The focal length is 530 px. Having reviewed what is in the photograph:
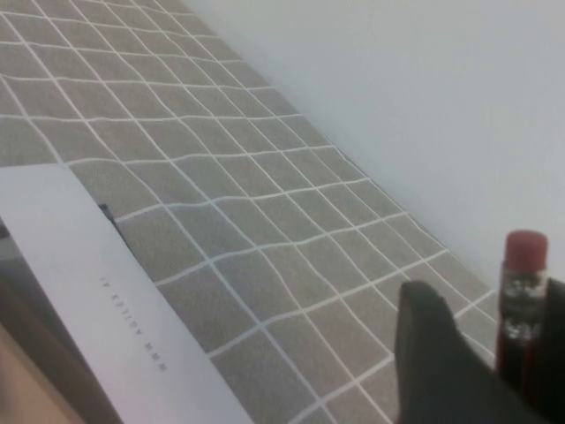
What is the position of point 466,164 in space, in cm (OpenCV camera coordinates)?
(15.4, -4.3, 43.2)

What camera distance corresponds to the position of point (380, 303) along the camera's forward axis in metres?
0.34

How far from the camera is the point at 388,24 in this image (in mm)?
453

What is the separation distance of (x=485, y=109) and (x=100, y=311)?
327mm

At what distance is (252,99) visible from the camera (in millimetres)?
495

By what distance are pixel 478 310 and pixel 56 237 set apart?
29.0 centimetres

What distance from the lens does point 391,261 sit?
1.270 feet

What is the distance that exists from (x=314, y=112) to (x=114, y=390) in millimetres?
378

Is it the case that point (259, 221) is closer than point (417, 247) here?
Yes

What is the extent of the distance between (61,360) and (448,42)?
1.196ft

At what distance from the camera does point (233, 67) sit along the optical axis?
0.53 meters

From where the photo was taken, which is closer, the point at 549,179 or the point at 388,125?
the point at 549,179

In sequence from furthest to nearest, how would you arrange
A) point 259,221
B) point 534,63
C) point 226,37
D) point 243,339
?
point 226,37 → point 534,63 → point 259,221 → point 243,339

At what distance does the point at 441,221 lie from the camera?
0.45 meters

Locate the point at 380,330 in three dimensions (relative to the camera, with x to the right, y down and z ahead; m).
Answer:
(0.063, 0.067, 0.319)

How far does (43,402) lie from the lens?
0.593 ft

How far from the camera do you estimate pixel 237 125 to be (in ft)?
1.44
